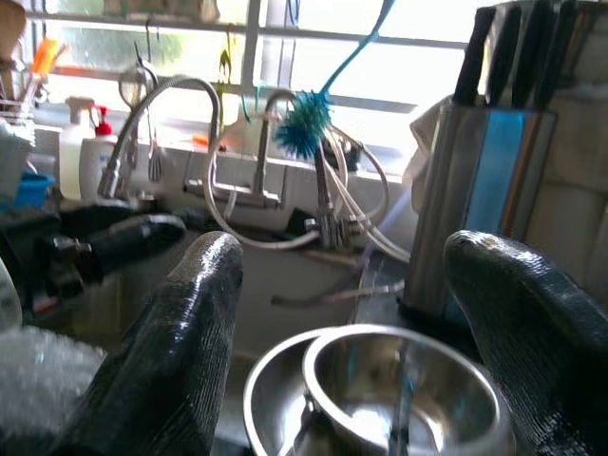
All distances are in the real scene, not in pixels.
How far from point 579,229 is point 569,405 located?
49.3 cm

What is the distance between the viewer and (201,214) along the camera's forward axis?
0.696m

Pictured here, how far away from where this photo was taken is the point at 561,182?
1.464ft

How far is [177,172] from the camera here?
723 millimetres

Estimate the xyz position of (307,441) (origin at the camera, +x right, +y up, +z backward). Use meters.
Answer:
(0.002, -0.120, -0.208)

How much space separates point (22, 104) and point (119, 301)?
1.453 feet

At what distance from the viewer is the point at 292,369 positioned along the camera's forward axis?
0.876ft

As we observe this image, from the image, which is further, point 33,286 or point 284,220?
point 284,220

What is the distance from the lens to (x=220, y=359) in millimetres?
74

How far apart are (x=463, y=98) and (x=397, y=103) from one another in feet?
0.783

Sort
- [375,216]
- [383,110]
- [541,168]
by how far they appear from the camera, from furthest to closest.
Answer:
1. [383,110]
2. [375,216]
3. [541,168]

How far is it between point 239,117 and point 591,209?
1.720 ft

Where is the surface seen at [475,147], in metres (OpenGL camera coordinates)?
(0.172, 0.076, -0.378)

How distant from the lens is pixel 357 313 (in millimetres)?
423

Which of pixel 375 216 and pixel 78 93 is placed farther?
pixel 78 93

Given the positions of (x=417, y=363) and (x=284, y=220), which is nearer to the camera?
(x=417, y=363)

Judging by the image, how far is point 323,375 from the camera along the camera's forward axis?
10.10 inches

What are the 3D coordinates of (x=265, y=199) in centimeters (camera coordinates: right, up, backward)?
(-6.6, 4.1, -65.3)

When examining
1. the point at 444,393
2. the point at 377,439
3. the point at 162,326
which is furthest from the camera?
the point at 444,393

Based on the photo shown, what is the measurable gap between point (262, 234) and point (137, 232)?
0.444 meters

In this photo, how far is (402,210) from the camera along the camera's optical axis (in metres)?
0.581

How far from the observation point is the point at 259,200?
655mm

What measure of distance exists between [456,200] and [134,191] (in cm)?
60.7
